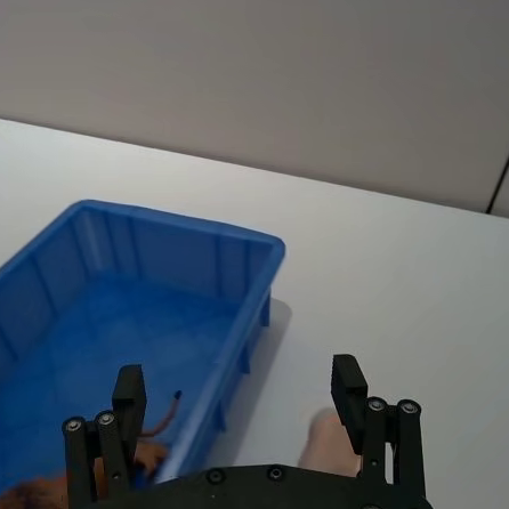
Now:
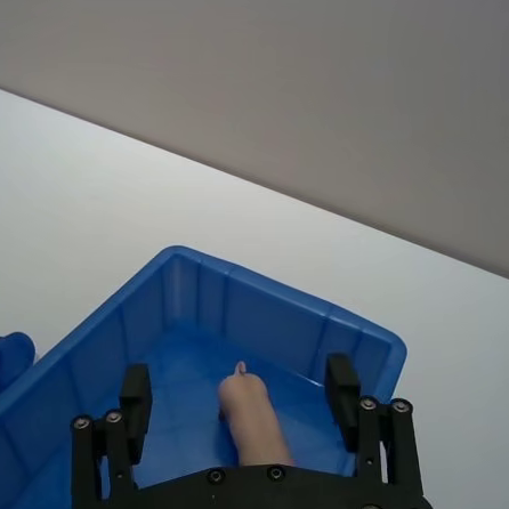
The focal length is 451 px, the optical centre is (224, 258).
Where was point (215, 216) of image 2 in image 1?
[135, 183]
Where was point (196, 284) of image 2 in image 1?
[108, 232]
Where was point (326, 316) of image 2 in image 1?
[218, 233]
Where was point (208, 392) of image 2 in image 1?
[130, 323]
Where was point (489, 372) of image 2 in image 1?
[381, 271]
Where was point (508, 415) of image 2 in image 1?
[396, 301]
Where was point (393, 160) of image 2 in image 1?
[284, 105]
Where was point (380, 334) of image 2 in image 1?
[264, 239]
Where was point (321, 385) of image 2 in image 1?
[231, 302]
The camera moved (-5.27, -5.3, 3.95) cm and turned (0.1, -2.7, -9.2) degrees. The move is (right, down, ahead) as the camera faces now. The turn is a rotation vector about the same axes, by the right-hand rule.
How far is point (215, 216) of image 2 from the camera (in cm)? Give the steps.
Same point in image 1: (135, 183)
Lens distortion: small
With the camera's turn undone = (135, 183) rotated by (-0.1, 2.7, 9.2) degrees = (170, 173)
Parallax in x = 170 - 215 = -45 px
Pixels from centre = 170 - 224 = -54 px
Depth = (focal length × move right - pixels from centre × move ahead) / parallax = (451 × (-5.27) - (-54) × 3.95) / (-45) = (-2376.77 - (-213.3)) / (-45) = -2163.47 / (-45) = 48.1 cm
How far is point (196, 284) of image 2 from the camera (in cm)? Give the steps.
Same point in image 1: (108, 232)
Lens distortion: small
With the camera's turn undone = (108, 232) rotated by (-0.1, 2.7, 9.2) degrees = (136, 217)
Parallax in y = 217 - 284 = -67 px
Pixels from centre = 217 - 258 = -41 px
Depth = (focal length × move down - pixels from centre × move ahead) / parallax = (451 × (-5.3) - (-41) × 3.95) / (-67) = (-2390.3 - (-161.95)) / (-67) = -2228.35 / (-67) = 33.3 cm
